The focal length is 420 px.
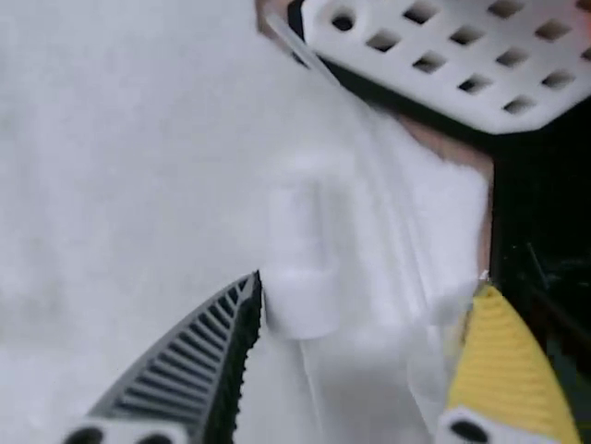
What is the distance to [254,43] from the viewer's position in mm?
114

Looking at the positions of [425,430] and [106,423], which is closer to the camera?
[106,423]

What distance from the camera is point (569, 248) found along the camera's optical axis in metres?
0.12

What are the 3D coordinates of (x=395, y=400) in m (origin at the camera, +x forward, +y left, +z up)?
(0.146, -0.034, -0.061)

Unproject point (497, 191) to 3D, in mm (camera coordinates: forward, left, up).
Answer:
(119, -57, 9)

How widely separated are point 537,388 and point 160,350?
8.1 centimetres

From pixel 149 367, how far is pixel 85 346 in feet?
0.24

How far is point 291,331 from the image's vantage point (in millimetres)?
128

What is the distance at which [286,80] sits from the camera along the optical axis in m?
0.12

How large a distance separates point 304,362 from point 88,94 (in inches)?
4.25

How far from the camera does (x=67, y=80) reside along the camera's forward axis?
0.12m

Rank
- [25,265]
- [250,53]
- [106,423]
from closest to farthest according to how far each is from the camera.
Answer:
[106,423] < [250,53] < [25,265]

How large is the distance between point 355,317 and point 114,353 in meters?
0.09

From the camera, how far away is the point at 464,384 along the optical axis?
0.09 meters

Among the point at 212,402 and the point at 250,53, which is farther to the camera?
the point at 250,53

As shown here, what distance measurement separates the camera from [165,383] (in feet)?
0.28

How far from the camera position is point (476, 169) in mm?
119
